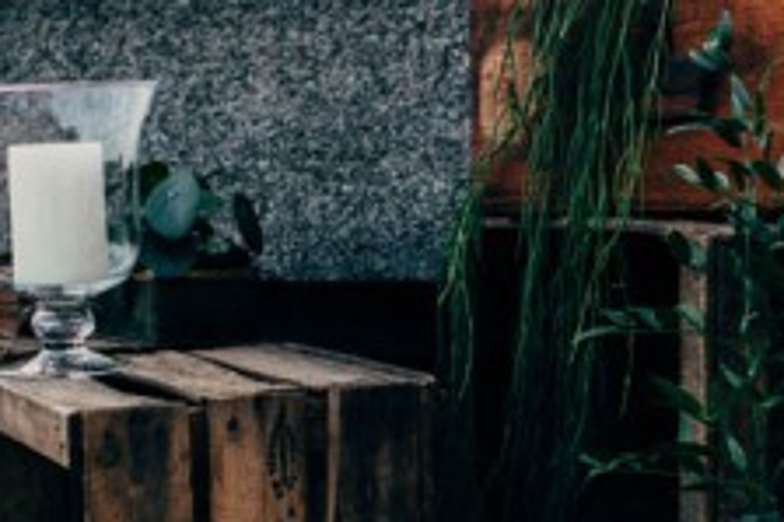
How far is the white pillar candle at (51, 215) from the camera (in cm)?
226.2
